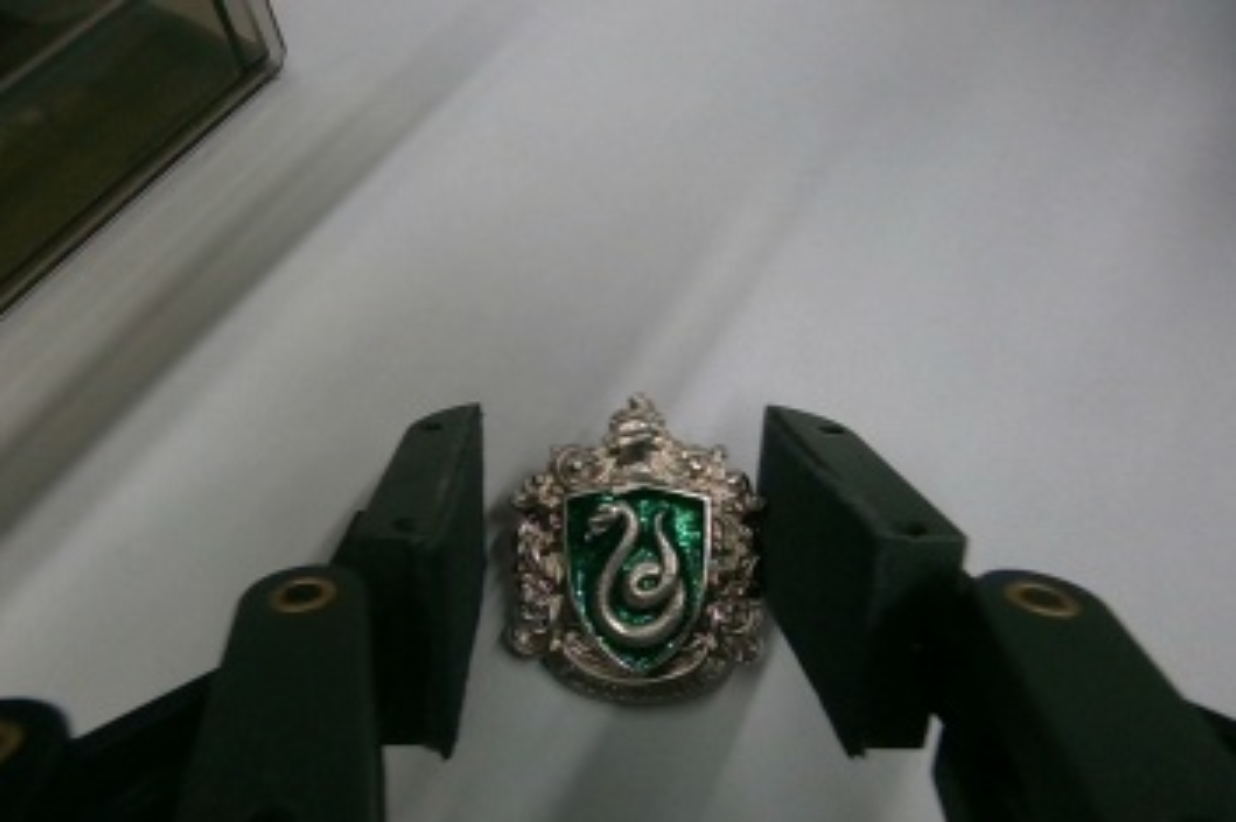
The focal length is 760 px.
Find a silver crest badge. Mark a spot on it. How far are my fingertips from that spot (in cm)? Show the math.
Where the fingertips would meet: at (621, 470), depth ~ 11.4 cm
Silver crest badge: at (635, 617), depth ~ 10.1 cm
Ahead = object depth - fingertip depth = 10.1 - 11.4 = -1.3 cm
Right of the fingertips ~ 0.1 cm
Down from the fingertips ~ 1.9 cm
Straight-line distance = sqrt(ahead**2 + right**2 + down**2) = sqrt((-1.3)**2 + 0.1**2 + 1.9**2) = 2.3 cm
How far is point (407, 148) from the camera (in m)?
0.15
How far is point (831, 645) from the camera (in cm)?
7.7
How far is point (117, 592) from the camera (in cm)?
11.0
